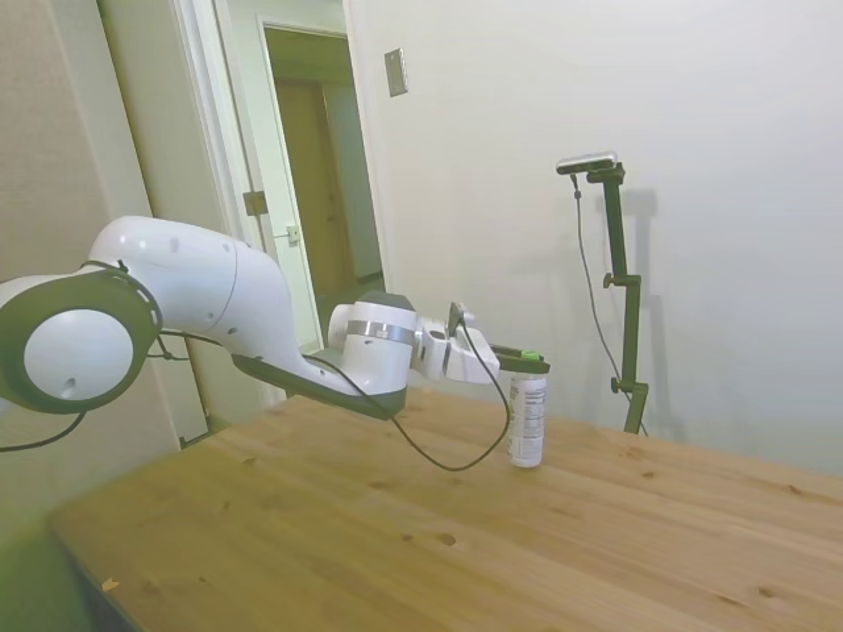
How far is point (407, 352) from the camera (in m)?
0.713
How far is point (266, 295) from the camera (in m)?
0.564
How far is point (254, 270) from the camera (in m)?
0.555
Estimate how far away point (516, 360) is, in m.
0.817
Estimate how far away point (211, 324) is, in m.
0.543
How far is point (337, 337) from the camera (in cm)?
78.1
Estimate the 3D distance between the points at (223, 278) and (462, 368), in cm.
35.6
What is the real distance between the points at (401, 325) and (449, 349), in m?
0.091
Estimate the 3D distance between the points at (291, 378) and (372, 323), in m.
0.139
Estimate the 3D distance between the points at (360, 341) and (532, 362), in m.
0.291
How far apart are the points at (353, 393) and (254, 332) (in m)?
0.162
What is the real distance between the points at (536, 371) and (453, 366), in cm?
16.1
